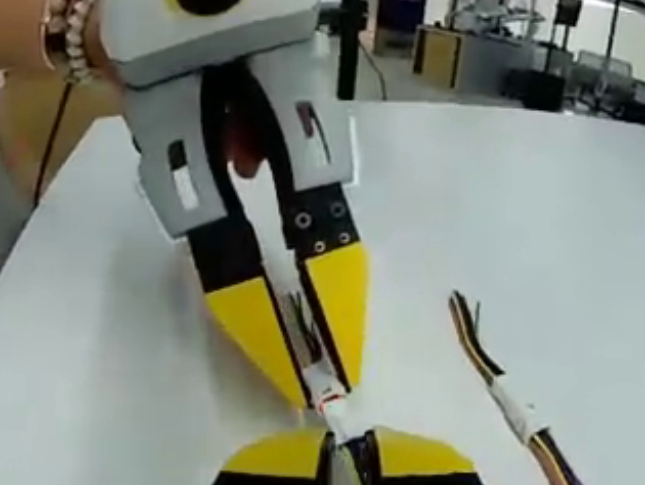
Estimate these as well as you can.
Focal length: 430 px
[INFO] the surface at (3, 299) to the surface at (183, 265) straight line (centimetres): 12
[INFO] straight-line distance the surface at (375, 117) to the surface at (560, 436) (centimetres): 49
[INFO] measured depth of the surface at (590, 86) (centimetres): 417
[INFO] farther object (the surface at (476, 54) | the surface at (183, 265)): surface at (476, 54)
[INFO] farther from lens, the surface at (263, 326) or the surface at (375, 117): surface at (375, 117)
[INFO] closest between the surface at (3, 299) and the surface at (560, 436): surface at (560, 436)
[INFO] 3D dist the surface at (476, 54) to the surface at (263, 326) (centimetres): 491
